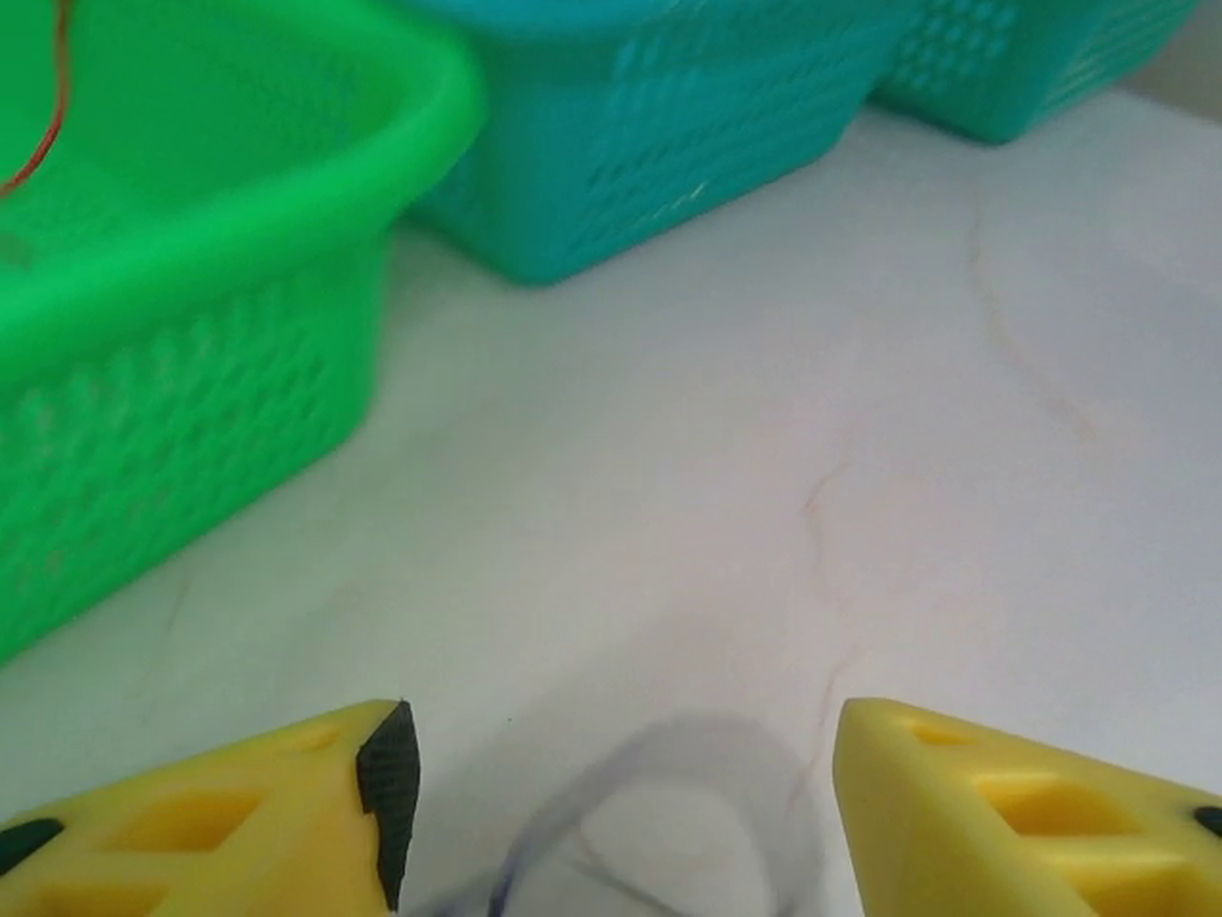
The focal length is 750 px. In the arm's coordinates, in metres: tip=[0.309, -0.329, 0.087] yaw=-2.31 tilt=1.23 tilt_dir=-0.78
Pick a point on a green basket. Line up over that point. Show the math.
Green basket: pixel (193, 247)
Where the gripper would land: (592, 893)
Offset right in the image ≈ -0.067 m
Offset up in the image ≈ 0.060 m
Image right, in the arm's axes = (cos(yaw), sin(yaw)) = (cos(-2.31), sin(-2.31)) = (-0.674, -0.739)
Image up, in the arm's axes = (-sin(yaw), cos(yaw)) = (0.739, -0.674)
Move = offset right × image right + offset up × image up = -0.067 × (-0.674, -0.739) + 0.060 × (0.739, -0.674) = (0.089, 0.009) m
Goal = tip + move = (0.309, -0.329) + (0.089, 0.009) = (0.398, -0.320) m
Length of the move = √(0.089² + 0.009²) = 0.089 m
Lined up already (within 0.02 m)? 0.089 ≥ 0.02, so no
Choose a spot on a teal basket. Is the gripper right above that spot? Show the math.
Teal basket: pixel (986, 67)
Where the gripper would land: (592, 893)
Offset right in the image ≈ 0.178 m
Offset up in the image ≈ 0.334 m
Image right, in the arm's axes = (cos(yaw), sin(yaw)) = (cos(-2.31), sin(-2.31)) = (-0.674, -0.739)
Image up, in the arm's axes = (-sin(yaw), cos(yaw)) = (0.739, -0.674)
Move = offset right × image right + offset up × image up = 0.178 × (-0.674, -0.739) + 0.334 × (0.739, -0.674) = (0.127, -0.357) m
Goal = tip + move = (0.309, -0.329) + (0.127, -0.357) = (0.436, -0.686) m
Length of the move = √(0.127² + (-0.357)²) = 0.379 m
Lined up (within 0.02 m)? 0.379 ≥ 0.02, so no
